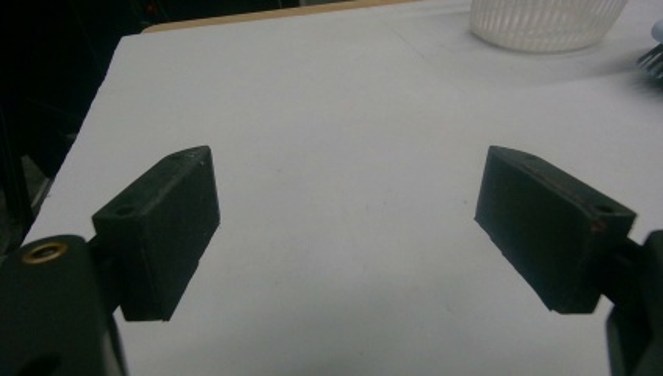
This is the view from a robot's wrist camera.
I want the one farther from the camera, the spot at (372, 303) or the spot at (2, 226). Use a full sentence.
Given the spot at (372, 303) and the spot at (2, 226), the farther one from the lens is the spot at (2, 226).
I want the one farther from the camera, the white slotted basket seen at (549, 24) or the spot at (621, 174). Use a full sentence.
Given the white slotted basket seen at (549, 24) and the spot at (621, 174), the farther one from the lens is the white slotted basket seen at (549, 24).
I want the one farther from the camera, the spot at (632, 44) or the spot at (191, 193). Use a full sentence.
Given the spot at (632, 44) and the spot at (191, 193), the farther one from the lens is the spot at (632, 44).
